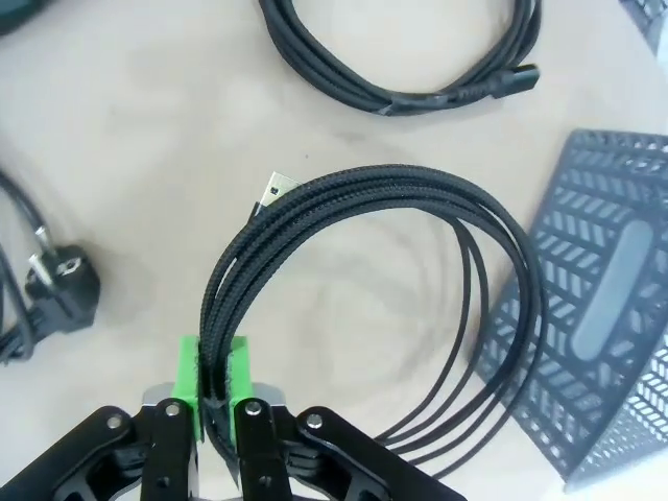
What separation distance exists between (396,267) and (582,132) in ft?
0.549

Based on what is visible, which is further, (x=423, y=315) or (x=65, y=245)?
(x=423, y=315)

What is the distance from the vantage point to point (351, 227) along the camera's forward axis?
0.199m

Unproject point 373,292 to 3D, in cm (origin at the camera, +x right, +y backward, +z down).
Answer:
(2.3, -21.6, 2.0)

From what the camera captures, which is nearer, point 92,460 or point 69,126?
point 92,460

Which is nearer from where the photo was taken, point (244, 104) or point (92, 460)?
point (92, 460)

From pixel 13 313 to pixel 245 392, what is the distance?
0.559ft

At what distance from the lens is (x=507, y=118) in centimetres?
20.0

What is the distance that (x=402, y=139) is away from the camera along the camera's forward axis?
0.189 meters

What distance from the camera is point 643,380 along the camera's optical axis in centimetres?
13.4

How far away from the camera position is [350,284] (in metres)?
0.211

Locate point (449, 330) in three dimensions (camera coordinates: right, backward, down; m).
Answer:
(0.077, -0.242, 0.048)

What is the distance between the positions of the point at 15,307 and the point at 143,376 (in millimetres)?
87

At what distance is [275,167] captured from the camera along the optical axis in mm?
179

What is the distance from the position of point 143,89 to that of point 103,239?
0.077 m

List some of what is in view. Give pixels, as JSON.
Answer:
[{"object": "cable", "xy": [364, 180]}]

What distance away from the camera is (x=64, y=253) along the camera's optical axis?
0.513 feet

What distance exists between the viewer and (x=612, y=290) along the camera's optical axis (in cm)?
16.9
